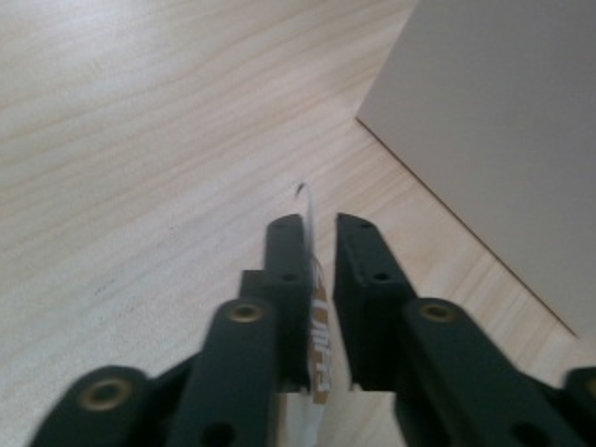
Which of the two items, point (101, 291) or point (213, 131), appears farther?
point (213, 131)

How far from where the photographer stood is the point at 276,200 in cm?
15.7

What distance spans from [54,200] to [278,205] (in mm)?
78

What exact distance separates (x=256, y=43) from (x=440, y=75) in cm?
9.2

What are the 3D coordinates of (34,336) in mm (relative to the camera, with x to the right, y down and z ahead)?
(-77, 33, 114)

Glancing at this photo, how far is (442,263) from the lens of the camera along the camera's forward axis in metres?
0.16

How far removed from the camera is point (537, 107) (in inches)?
4.93

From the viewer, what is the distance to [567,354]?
15.9cm

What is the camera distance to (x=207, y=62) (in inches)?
7.04

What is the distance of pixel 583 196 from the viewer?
130 mm

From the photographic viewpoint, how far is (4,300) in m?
0.12

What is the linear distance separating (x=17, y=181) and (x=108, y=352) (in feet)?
0.22

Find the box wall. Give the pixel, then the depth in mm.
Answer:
[537, 140], 131 mm

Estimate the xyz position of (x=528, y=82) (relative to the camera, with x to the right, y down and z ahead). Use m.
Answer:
(0.069, -0.042, 0.124)

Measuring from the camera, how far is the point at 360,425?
0.13 m

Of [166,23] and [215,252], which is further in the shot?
[166,23]

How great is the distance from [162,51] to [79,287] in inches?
4.31
